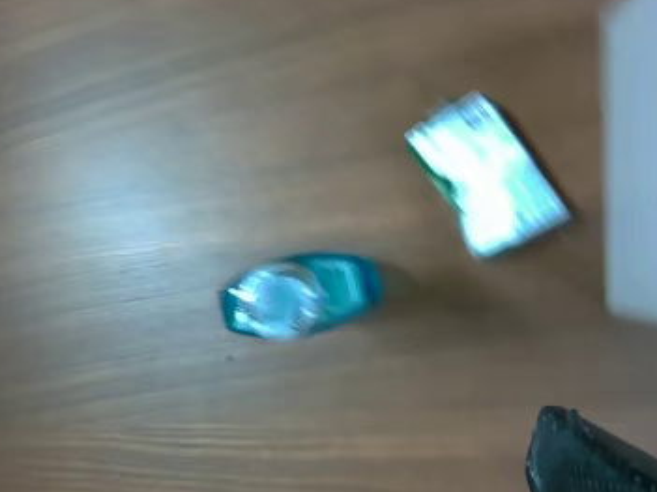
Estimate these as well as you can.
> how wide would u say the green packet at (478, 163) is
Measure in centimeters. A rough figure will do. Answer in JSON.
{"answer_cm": 5}
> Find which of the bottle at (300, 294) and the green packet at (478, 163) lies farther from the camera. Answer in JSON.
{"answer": "green packet"}
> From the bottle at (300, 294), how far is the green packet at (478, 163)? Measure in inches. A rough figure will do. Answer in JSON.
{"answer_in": 7}
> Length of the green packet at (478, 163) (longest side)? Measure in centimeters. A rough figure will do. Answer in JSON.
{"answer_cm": 9}
